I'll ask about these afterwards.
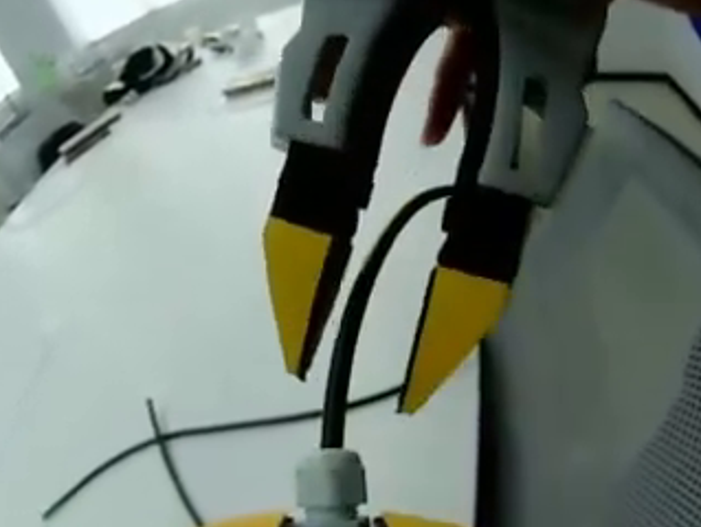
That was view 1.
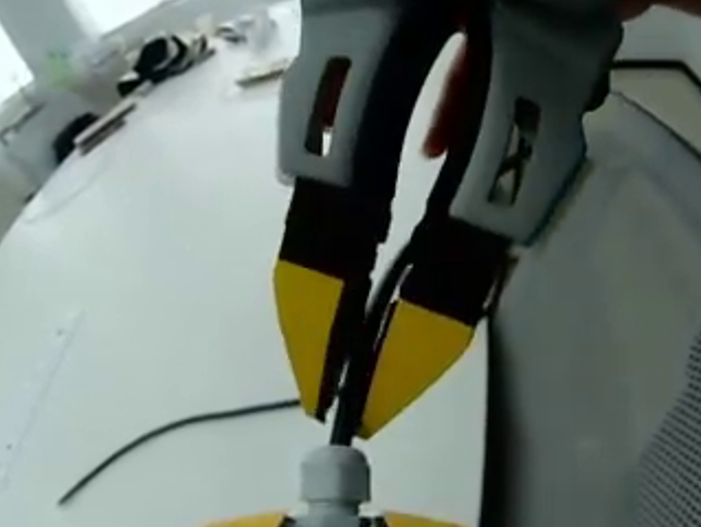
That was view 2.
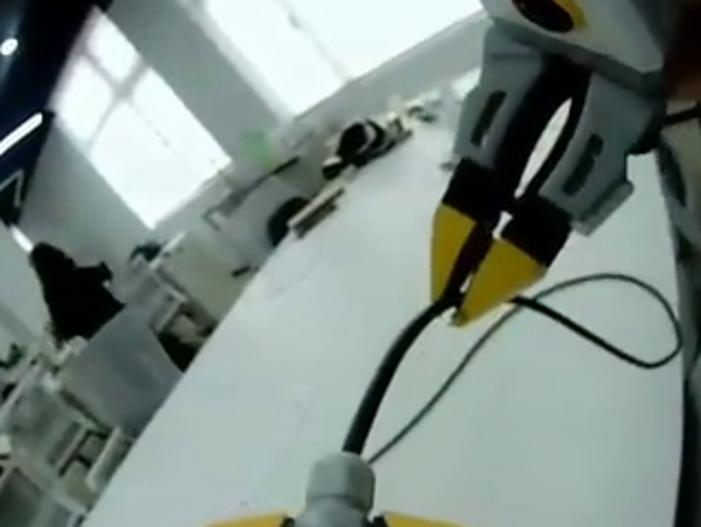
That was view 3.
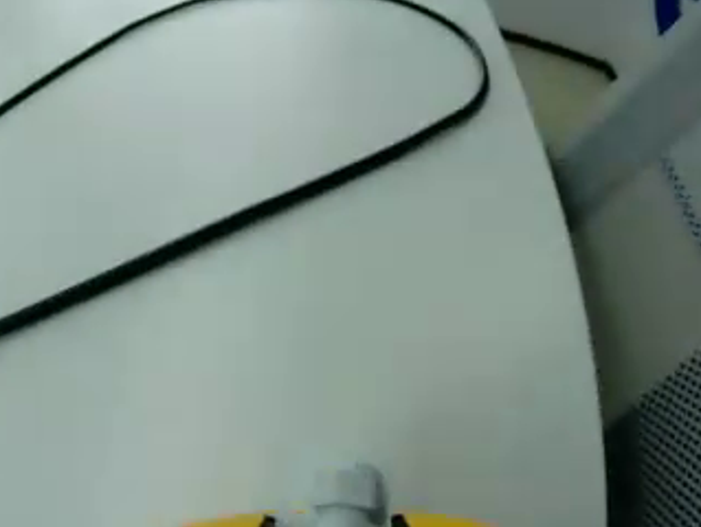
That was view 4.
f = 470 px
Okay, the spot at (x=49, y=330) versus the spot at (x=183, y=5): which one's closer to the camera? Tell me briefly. Should be the spot at (x=49, y=330).
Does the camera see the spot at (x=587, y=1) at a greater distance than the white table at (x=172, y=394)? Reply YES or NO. YES.
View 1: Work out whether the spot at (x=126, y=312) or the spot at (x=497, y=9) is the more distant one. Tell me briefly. The more distant is the spot at (x=126, y=312).
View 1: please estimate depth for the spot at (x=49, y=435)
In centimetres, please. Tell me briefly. I'd estimate 44.7 cm.
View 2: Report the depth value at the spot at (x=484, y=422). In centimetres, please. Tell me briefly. Its depth is about 34.3 cm.
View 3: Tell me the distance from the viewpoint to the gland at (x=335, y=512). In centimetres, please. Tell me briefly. Somewhere near 10.7 cm.
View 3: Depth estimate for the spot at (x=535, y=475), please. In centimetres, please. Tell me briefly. It's about 41.1 cm away.
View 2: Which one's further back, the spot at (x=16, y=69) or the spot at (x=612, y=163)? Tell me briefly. The spot at (x=16, y=69) is the more distant one.
